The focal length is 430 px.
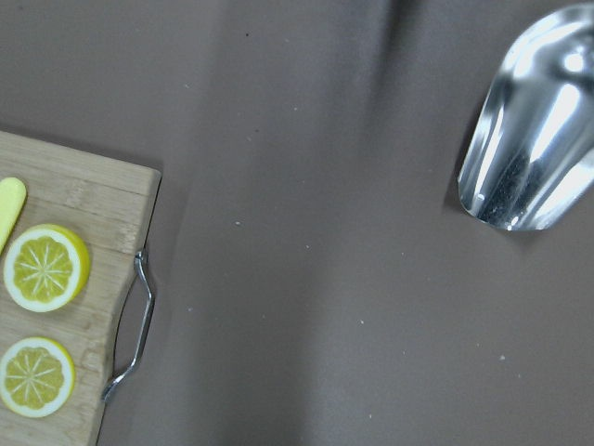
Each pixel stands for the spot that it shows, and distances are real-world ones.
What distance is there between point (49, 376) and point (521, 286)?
0.348m

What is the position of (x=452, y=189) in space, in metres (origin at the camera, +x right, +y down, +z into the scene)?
(0.112, -0.024, 0.312)

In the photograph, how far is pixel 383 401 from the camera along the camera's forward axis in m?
0.315

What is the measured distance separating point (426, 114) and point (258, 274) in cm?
17.1

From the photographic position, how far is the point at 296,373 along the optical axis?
32.0 cm

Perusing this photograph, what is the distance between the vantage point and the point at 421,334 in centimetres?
31.3

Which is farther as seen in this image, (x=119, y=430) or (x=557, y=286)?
(x=119, y=430)

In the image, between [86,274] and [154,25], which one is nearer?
[86,274]

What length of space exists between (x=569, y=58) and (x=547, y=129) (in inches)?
1.90

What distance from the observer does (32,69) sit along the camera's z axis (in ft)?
1.106

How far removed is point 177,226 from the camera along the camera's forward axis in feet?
1.075

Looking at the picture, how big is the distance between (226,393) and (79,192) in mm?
185

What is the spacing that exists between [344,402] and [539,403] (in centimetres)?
13.9

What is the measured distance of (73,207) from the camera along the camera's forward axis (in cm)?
31.6

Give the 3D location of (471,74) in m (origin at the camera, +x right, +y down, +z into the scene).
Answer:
(0.126, -0.107, 0.312)

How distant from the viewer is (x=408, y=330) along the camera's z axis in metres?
0.314

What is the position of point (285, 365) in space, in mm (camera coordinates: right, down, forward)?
(-10, 108, 321)

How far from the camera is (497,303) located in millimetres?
309

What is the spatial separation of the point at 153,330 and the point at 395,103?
9.83 inches

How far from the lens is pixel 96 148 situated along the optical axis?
0.332 metres
